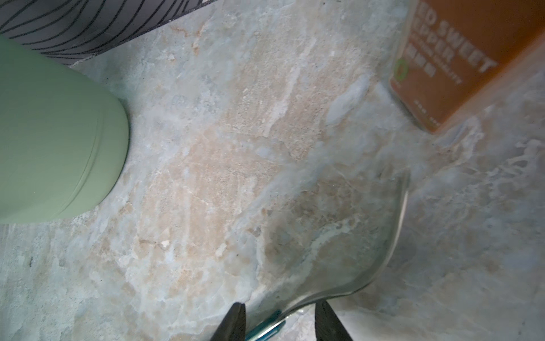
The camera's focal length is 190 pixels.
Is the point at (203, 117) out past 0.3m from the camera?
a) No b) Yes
a
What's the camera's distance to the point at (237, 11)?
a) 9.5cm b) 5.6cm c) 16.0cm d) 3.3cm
c
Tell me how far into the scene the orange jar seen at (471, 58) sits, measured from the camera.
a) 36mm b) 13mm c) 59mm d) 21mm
c
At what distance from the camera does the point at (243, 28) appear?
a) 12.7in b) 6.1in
b
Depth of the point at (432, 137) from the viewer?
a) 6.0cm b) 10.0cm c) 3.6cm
b
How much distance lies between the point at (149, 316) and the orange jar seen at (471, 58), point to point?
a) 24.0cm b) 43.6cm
a
